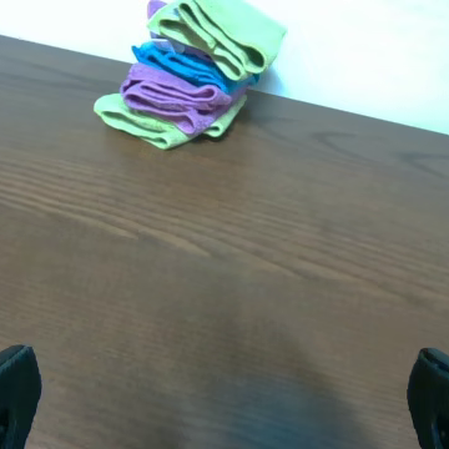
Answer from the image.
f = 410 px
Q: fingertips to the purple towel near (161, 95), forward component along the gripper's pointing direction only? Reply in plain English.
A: The forward offset of the purple towel near (161, 95) from the gripper's fingertips along the gripper's pointing direction is 380 mm.
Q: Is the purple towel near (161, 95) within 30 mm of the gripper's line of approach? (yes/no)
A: no
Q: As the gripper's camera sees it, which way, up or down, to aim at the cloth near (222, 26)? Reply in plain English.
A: From the wrist cam's viewpoint, getting the tool on the cloth near (222, 26) means going up.
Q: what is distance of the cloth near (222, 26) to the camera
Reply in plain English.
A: The cloth near (222, 26) lies at roughly 404 mm from the camera.
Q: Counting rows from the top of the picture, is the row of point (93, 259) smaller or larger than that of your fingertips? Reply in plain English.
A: The row number is smaller for point (93, 259).
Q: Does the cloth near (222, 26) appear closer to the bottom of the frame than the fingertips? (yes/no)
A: No.
